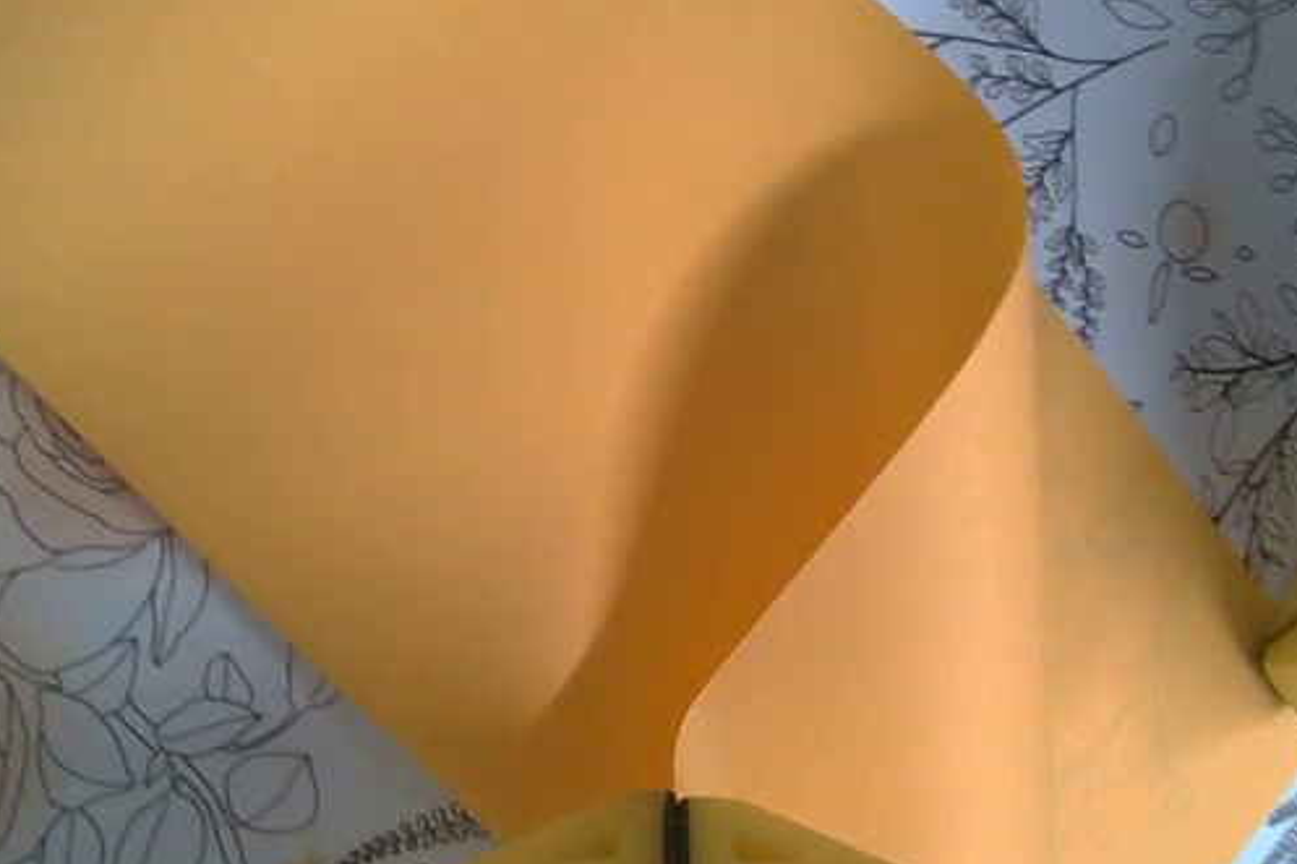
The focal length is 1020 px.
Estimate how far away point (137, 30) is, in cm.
9.9
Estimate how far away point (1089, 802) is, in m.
0.138
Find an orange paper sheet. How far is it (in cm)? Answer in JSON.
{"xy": [504, 246], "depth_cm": 11.1}
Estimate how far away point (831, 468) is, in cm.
12.1
